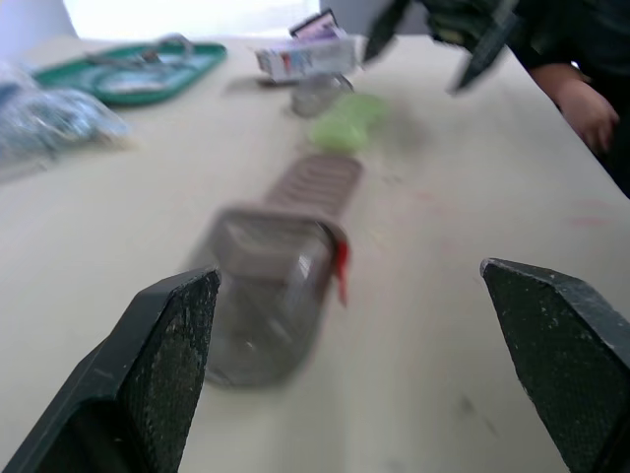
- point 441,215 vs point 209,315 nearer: point 209,315
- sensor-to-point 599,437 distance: 6.2 cm
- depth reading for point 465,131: 32.2 cm
